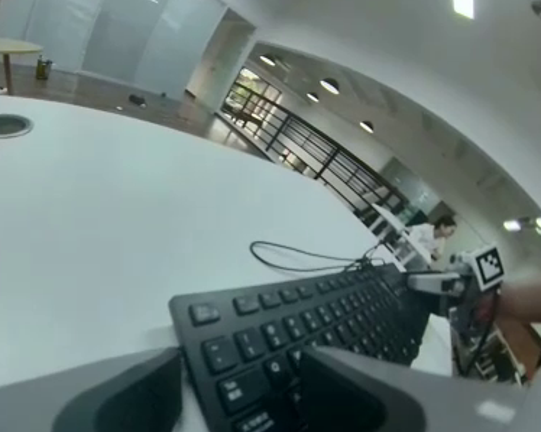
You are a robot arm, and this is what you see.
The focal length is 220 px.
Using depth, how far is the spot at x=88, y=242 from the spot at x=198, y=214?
0.3 feet
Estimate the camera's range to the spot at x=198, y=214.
0.7 feet
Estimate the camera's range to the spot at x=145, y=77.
11.1 feet
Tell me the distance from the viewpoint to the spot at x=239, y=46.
14.0 feet
